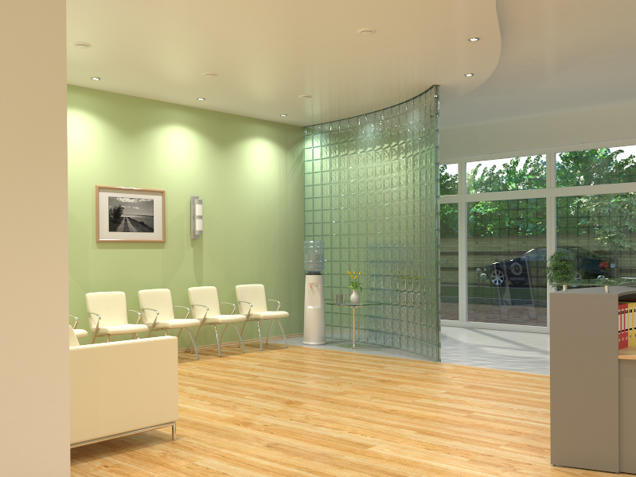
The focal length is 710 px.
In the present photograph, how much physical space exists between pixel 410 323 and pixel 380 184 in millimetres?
2051

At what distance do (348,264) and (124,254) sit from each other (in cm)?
335

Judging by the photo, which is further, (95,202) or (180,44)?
(95,202)

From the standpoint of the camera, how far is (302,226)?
11301 mm

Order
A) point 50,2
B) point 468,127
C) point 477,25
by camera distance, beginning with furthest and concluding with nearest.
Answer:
point 468,127
point 477,25
point 50,2

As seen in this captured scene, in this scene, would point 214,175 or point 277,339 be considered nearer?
point 214,175

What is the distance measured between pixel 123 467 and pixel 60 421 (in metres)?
0.65

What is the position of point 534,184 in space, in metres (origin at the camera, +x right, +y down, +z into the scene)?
(3.54, -0.88, 11.49)

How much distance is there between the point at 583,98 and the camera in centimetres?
1005

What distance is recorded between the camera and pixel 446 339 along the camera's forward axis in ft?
34.8

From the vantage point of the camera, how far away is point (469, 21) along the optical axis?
20.4 feet

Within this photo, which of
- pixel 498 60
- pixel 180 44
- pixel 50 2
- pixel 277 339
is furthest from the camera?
pixel 277 339

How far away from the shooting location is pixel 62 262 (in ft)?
13.1

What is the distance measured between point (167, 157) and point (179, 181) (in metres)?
0.37

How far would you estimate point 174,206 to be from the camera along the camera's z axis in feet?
31.2

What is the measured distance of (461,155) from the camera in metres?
12.3

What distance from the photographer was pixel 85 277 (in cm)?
854

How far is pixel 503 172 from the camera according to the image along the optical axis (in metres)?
11.9

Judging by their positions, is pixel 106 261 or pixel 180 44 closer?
pixel 180 44

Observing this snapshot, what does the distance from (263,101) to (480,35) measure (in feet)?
11.8

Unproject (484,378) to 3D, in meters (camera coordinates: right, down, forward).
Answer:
(1.74, 1.47, 7.33)

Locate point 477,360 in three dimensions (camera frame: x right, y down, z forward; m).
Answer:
(1.96, 1.49, 8.57)

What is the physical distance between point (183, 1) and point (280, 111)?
4452mm
